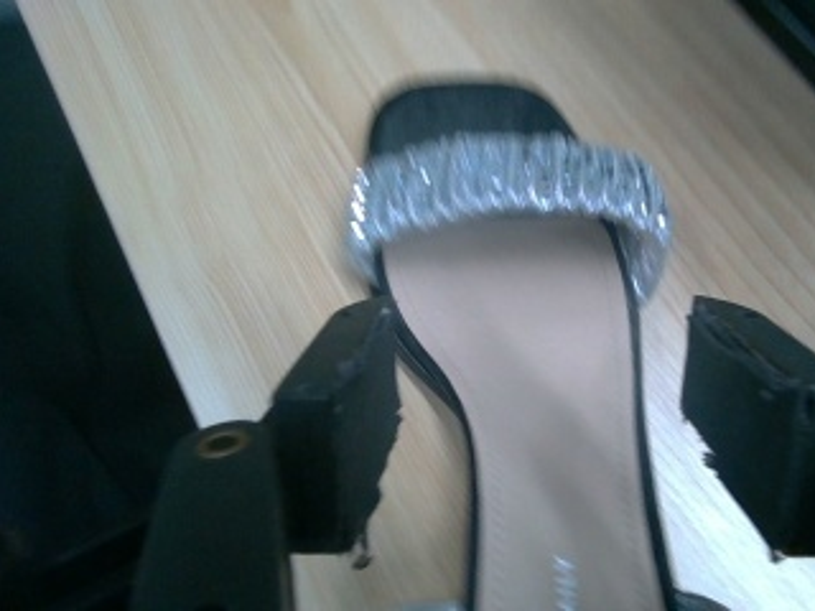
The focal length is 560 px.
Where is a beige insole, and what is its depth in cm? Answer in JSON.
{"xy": [508, 288], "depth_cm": 19.6}
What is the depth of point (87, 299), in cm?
23.5
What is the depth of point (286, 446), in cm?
6.8
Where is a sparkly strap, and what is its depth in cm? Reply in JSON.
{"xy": [469, 176], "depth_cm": 17.9}
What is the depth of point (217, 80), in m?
0.222
